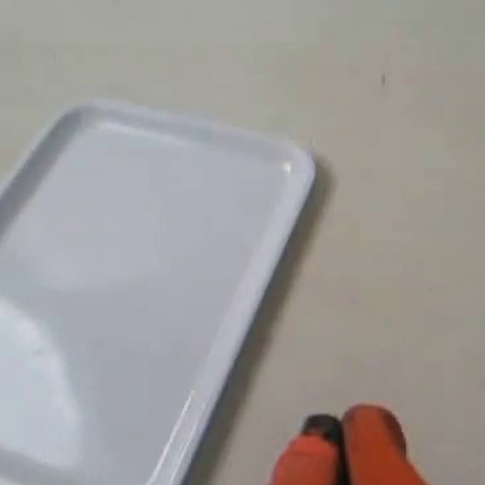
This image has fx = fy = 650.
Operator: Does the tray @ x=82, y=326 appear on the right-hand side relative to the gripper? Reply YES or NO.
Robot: NO
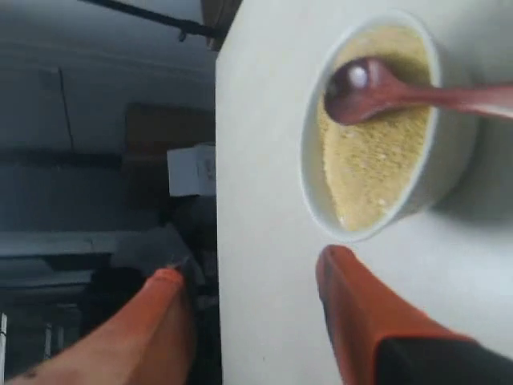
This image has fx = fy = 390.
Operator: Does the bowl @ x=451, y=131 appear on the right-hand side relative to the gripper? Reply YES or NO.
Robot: YES
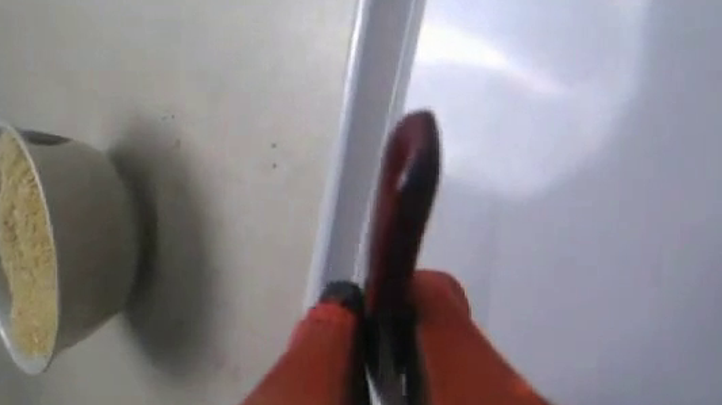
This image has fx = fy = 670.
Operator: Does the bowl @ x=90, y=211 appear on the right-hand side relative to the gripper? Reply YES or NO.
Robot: NO
